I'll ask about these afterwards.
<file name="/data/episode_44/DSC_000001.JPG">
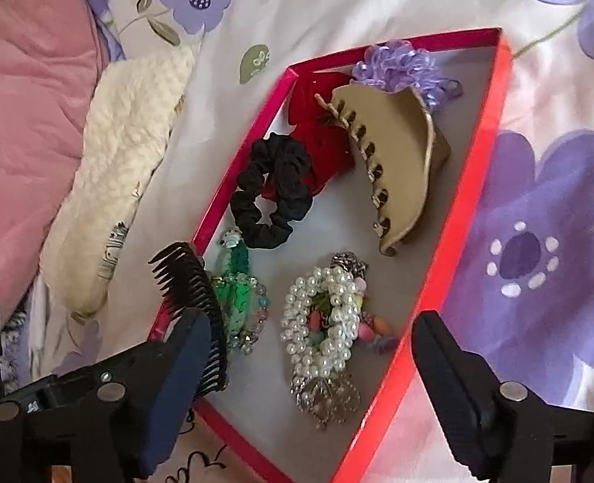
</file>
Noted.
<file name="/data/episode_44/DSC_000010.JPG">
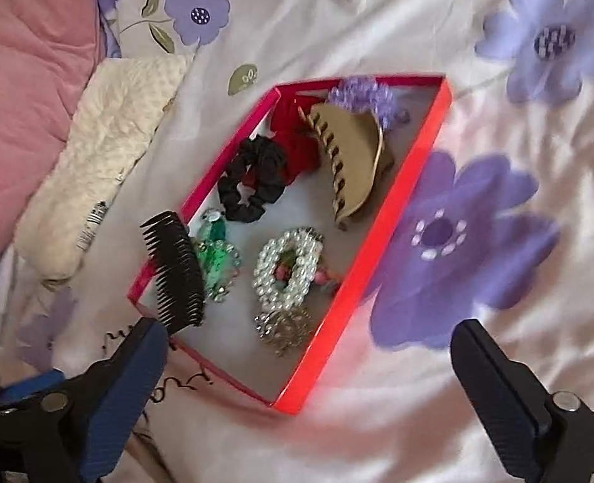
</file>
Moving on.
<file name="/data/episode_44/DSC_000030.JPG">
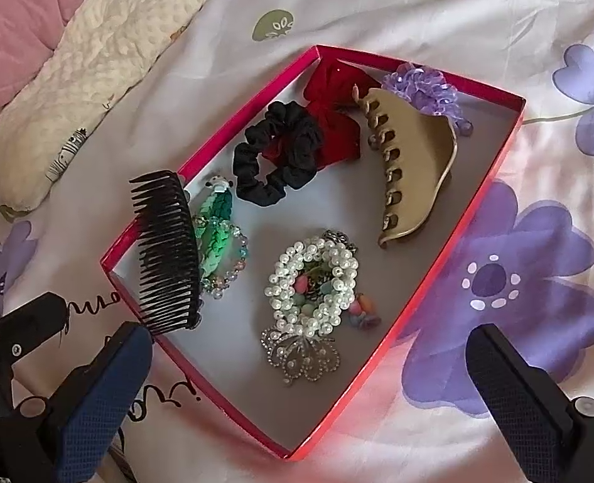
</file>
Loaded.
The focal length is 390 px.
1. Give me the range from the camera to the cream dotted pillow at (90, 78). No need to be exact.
Relative to the camera, the cream dotted pillow at (90, 78) sits at a depth of 0.44 m.
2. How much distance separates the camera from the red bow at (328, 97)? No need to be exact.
From the lens, the red bow at (328, 97) is about 0.32 m away.
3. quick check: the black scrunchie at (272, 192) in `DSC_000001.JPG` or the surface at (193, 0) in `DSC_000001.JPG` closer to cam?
Of the black scrunchie at (272, 192) in `DSC_000001.JPG` and the surface at (193, 0) in `DSC_000001.JPG`, the one in front from the camera's view is the black scrunchie at (272, 192) in `DSC_000001.JPG`.
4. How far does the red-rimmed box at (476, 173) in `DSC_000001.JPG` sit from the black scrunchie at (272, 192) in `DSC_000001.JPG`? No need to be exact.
The black scrunchie at (272, 192) in `DSC_000001.JPG` and the red-rimmed box at (476, 173) in `DSC_000001.JPG` are 0.15 m apart.
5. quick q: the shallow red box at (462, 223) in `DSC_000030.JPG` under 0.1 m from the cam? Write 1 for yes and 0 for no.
0
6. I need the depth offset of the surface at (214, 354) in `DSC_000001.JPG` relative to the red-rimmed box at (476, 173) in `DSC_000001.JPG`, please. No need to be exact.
How much farther the surface at (214, 354) in `DSC_000001.JPG` is than the red-rimmed box at (476, 173) in `DSC_000001.JPG` from the camera: 0.07 m.
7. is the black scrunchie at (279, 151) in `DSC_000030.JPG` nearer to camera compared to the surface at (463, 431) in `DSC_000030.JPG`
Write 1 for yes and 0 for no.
0
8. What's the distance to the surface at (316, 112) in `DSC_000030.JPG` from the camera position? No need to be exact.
Seen from the camera, the surface at (316, 112) in `DSC_000030.JPG` lies at a depth of 0.31 m.
